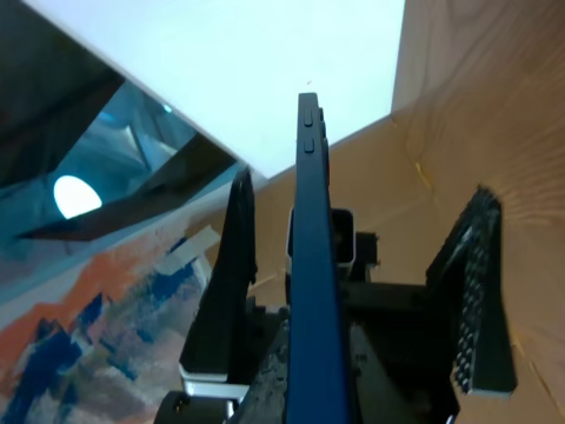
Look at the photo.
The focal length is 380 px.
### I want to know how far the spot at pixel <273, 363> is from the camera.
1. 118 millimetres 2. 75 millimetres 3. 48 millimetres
2

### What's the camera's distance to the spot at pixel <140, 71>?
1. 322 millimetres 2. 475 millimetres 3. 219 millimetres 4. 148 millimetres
2

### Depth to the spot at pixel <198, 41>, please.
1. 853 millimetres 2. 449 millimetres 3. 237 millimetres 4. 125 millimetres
2

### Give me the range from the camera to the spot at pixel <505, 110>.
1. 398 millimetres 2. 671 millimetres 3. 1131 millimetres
1

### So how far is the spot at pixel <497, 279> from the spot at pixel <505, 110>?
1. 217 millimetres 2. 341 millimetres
2

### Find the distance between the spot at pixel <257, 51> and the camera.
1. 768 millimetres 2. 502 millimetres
2

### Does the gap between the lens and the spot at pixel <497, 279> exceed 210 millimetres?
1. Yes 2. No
2

